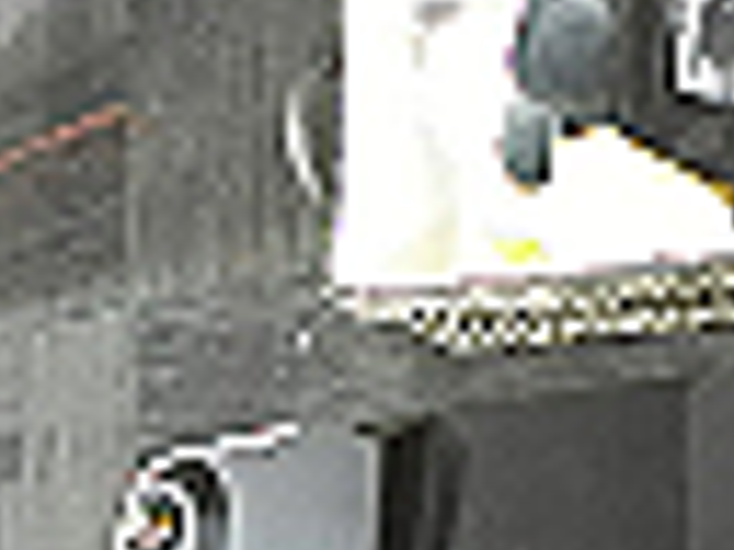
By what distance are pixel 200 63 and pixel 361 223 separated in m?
0.49

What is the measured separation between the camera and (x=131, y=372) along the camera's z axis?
1155 millimetres

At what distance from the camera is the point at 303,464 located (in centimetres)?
63.4

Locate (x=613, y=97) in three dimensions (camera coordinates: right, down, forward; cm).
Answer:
(13.1, -9.3, 53.3)

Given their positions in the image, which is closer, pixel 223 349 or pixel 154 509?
pixel 154 509

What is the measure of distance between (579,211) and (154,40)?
2.365 feet

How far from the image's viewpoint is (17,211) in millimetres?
1349

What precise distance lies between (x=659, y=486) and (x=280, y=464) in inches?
9.66

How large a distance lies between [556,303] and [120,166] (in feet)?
2.27

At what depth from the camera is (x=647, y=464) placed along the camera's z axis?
0.54m

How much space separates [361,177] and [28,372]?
2.136 feet

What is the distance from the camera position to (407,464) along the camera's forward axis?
2.016 ft

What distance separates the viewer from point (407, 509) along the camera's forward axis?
1.981 ft

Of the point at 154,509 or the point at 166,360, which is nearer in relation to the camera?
the point at 154,509

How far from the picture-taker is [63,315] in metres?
1.25

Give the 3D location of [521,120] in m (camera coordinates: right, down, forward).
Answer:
(0.105, -0.102, 0.678)

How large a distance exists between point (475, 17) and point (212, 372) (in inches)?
18.59

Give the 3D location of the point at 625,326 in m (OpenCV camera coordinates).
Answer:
(0.207, 0.042, 0.789)

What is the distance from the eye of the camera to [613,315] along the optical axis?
29.46 inches

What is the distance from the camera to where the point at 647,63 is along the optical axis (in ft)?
1.83
